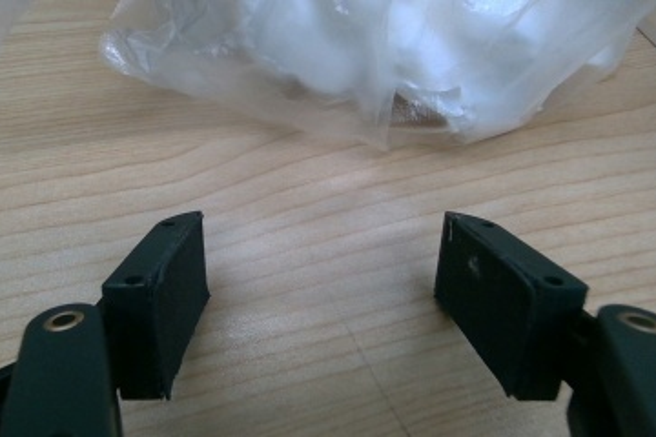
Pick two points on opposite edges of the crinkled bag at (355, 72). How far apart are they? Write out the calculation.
True size ≈ 14.8 cm
Endpoints: (124, 72), (607, 72)
Size in the image = 607 - 124 = 483 px
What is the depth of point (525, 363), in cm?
6.8
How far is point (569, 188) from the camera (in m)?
0.125
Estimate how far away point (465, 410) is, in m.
0.093
